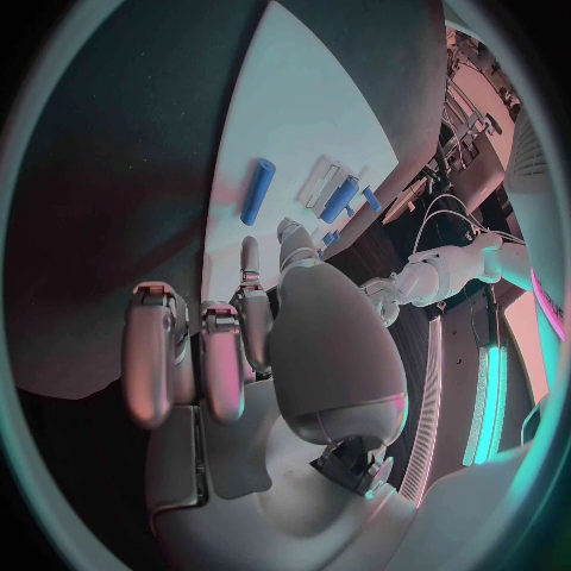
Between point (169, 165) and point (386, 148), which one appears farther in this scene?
point (386, 148)

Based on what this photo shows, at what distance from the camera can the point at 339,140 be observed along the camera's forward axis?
0.450 feet

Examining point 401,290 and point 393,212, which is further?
point 393,212

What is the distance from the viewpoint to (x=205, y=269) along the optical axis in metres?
0.178

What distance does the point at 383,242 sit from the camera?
2.082 metres

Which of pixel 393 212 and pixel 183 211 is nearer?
pixel 183 211

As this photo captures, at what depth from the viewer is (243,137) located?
87 millimetres

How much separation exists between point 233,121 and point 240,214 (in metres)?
0.077

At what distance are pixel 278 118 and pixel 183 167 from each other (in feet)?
0.227

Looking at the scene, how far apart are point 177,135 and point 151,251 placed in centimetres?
8.0

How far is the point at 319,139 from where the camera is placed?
12.3cm

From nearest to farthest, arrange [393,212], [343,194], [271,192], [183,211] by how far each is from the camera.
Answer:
1. [183,211]
2. [271,192]
3. [343,194]
4. [393,212]

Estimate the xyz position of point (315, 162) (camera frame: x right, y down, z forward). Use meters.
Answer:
(0.036, -0.102, 0.147)

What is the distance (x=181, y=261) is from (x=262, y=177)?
102mm

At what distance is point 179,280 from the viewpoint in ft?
0.523

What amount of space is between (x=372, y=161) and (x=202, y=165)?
253mm

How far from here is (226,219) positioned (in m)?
0.139

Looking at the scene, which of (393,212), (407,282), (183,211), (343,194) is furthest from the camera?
(393,212)

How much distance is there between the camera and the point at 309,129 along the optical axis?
0.108m

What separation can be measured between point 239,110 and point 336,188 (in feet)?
0.468

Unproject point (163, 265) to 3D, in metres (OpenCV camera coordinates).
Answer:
(-0.111, -0.014, 0.127)

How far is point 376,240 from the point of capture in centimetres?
209.3

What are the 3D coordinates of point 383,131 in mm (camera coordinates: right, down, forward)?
(143, -171, 157)
